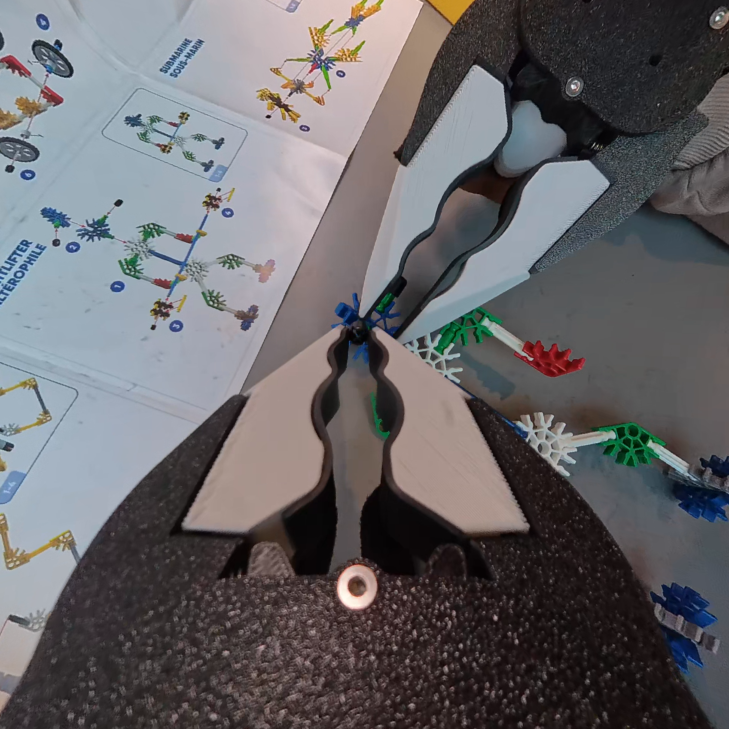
How much distance lies between the surface at <653, 179> and the surface at <675, 174>, point to point? -> ~15.1 cm
How much distance lies between the surface at <351, 211> and the surface at <327, 150>, point to point? -> ~4.9 cm
How much distance lies between the surface at <725, 67> and the surface at <190, 19>, point to point? -> ~30.9 cm
Say the depth of the surface at <190, 19>. -> ~24.4 cm
The surface at <653, 179> and the surface at <327, 150>: which one is nearer to the camera? -> The surface at <653, 179>
What's the depth to the surface at <725, 67>? -> ~11.6 cm
What's the camera's distance to the surface at <351, 211>? -> ~22.5 cm
